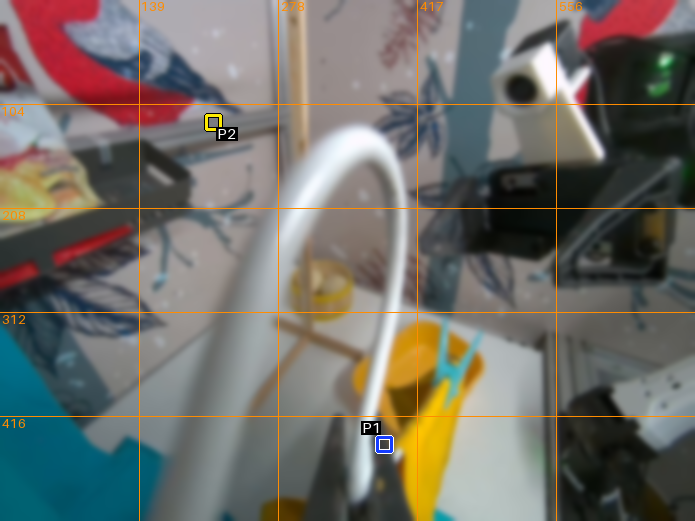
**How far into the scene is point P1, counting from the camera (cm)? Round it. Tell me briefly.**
It's about 8 cm away.

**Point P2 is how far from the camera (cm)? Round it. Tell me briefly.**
Maybe 60 cm.

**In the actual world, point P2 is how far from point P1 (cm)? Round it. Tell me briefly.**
They're about 67 cm apart.

